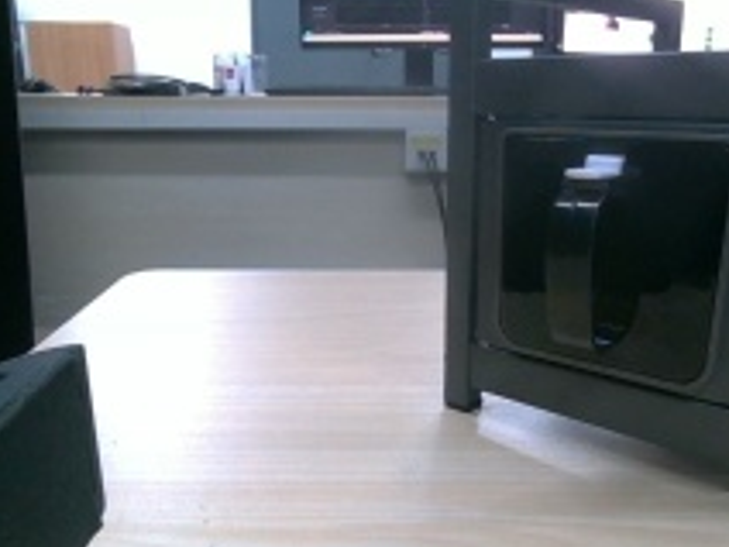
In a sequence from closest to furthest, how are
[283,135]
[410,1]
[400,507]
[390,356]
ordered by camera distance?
1. [400,507]
2. [390,356]
3. [283,135]
4. [410,1]

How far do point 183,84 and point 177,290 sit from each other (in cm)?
122.6

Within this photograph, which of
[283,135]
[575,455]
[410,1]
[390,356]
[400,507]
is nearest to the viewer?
[400,507]

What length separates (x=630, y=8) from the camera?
38.7 cm

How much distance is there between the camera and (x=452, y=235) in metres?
0.31

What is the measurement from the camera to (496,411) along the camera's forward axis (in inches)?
12.85

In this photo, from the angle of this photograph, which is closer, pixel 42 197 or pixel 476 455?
pixel 476 455

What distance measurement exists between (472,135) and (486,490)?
5.39 inches

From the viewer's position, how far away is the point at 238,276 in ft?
1.90

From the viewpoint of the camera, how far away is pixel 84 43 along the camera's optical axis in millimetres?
3327

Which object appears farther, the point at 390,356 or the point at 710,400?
the point at 390,356

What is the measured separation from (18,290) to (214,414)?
1.12 metres

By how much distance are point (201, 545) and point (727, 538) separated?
165 mm

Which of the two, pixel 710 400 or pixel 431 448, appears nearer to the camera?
pixel 710 400

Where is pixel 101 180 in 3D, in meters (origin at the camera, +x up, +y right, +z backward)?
(0.193, -0.552, -1.593)

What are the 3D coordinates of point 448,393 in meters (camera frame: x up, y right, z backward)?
(-0.054, 0.037, -0.328)

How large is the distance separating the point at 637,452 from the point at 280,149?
1.37 meters

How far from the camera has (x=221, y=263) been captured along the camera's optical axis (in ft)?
5.38

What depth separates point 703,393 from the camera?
0.25m

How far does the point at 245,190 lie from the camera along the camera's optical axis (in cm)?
160.4

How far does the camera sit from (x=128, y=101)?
5.073 ft

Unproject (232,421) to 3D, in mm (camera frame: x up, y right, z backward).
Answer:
(-63, -56, -315)

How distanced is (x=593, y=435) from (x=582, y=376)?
0.116 feet
